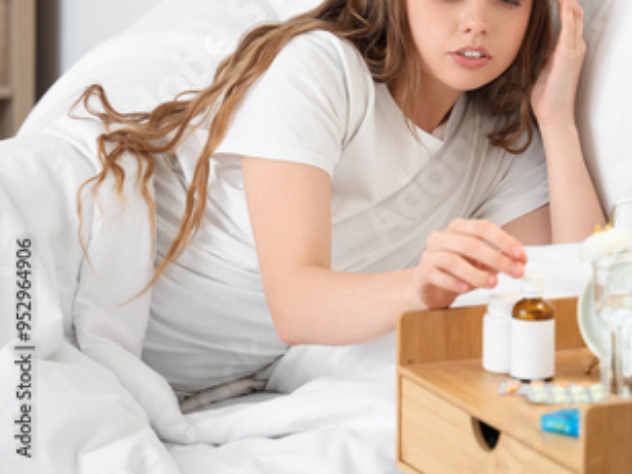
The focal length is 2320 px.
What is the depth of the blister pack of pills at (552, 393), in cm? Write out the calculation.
Endpoints: (498, 392), (608, 395)
Physical size ~ 9.6 cm
Apparent size = sqrt((608 - 498)**2 + (395 - 392)**2) = 110 px
Distance = focal length * physical size / apparent size = 2320 * 9.6 / 110 = 202.5 cm
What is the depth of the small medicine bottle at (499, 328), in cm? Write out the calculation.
Endpoints: (501, 292), (493, 373)
Physical size ~ 7.4 cm
Apparent size = sqrt((501 - 493)**2 + (373 - 292)**2) = 81 px
Distance = focal length * physical size / apparent size = 2320 * 7.4 / 81 = 212.0 cm
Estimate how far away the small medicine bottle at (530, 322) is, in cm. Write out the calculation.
Endpoints: (534, 276), (532, 381)
Physical size ~ 9.4 cm
Apparent size = sqrt((534 - 532)**2 + (381 - 276)**2) = 105 px
Distance = focal length * physical size / apparent size = 2320 * 9.4 / 105 = 207.7 cm
